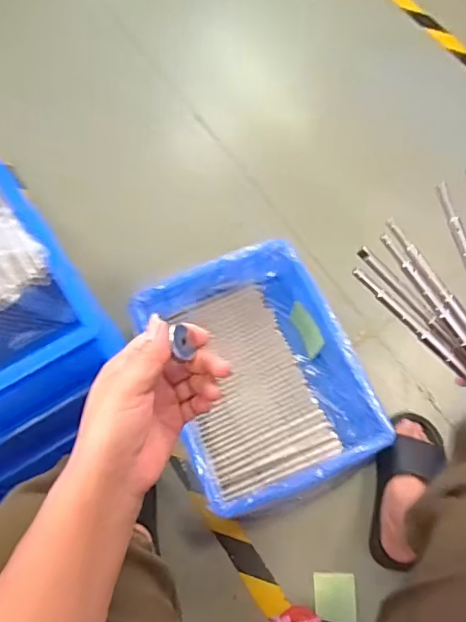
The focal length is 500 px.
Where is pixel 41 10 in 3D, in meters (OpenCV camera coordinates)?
(-0.454, -0.706, 1.328)

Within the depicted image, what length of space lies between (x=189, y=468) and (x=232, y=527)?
140 mm

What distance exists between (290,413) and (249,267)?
267 millimetres

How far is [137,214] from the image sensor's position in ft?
3.691

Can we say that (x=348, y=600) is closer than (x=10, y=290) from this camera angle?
No

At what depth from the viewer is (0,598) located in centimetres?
30.7

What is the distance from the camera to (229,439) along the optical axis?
2.741 ft

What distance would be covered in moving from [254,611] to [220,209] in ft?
2.565

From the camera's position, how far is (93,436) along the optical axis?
13.25 inches

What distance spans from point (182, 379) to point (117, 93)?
36.28 inches

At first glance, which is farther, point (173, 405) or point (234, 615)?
point (234, 615)

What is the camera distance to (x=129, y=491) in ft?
1.108

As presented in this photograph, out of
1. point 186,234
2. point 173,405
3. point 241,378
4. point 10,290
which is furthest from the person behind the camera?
point 186,234

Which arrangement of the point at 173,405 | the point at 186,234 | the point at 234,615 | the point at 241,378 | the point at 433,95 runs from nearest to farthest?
1. the point at 173,405
2. the point at 234,615
3. the point at 241,378
4. the point at 186,234
5. the point at 433,95

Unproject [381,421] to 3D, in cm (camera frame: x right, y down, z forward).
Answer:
(23.2, 17.3, 76.5)

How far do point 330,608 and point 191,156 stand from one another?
914 millimetres

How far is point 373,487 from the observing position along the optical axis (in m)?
0.825

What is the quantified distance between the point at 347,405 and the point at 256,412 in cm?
15.9

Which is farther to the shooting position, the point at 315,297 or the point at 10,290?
the point at 315,297

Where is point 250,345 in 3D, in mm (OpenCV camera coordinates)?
(33, 65, 913)

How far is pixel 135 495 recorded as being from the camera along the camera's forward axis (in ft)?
1.120

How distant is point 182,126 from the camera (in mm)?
1132

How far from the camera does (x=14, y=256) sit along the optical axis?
0.560 metres
